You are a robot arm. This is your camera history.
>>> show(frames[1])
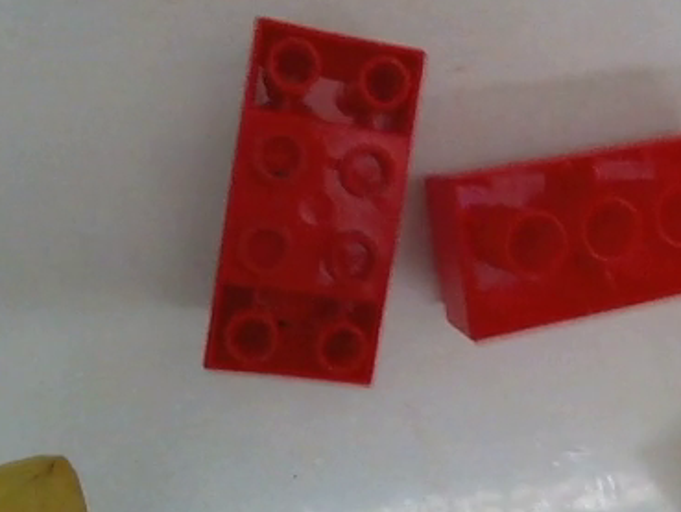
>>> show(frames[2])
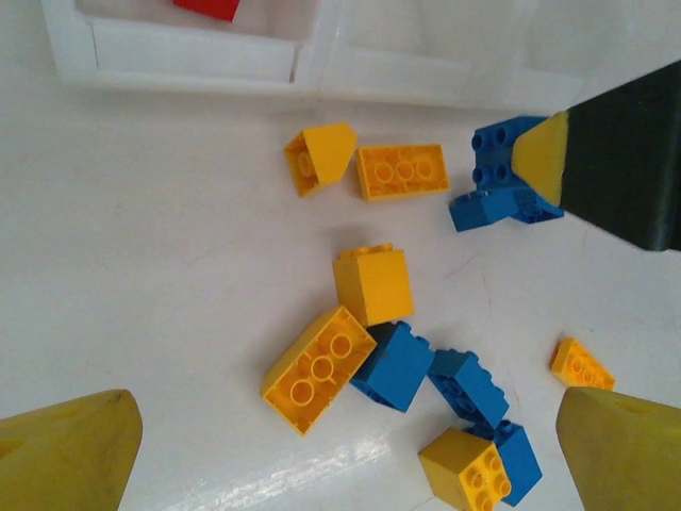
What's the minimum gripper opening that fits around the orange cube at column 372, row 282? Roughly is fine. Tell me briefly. Maybe 43 mm.
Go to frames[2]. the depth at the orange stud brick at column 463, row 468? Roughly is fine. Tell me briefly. Somewhere near 237 mm.
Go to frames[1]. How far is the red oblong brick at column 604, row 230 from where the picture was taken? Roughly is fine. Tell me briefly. 142 mm, roughly.
